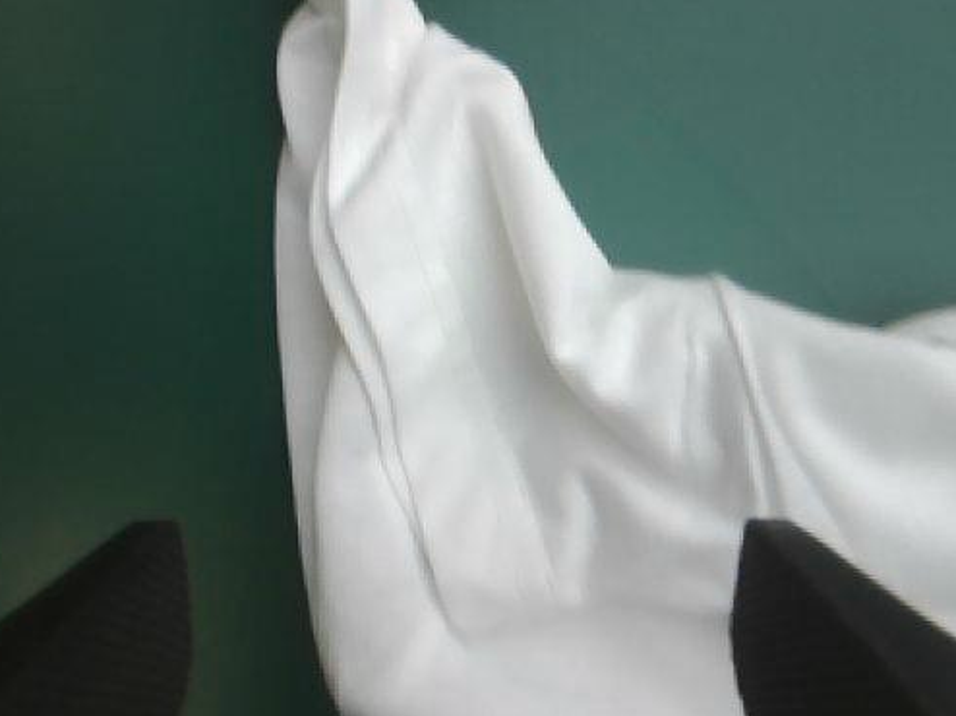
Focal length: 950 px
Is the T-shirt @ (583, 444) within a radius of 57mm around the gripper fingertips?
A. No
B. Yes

A

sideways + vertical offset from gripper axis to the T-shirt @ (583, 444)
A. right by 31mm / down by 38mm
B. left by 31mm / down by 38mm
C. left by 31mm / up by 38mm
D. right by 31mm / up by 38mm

A

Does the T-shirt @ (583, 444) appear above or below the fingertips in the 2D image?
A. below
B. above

B

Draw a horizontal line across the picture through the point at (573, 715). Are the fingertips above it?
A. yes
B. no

A

